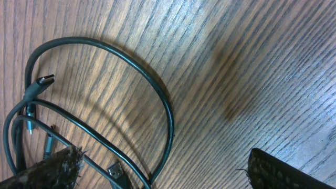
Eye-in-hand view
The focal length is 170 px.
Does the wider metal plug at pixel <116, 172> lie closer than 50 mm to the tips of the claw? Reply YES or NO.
NO
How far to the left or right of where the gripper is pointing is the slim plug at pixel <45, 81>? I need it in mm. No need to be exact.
left 93 mm
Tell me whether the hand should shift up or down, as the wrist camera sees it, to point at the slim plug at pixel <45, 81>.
up
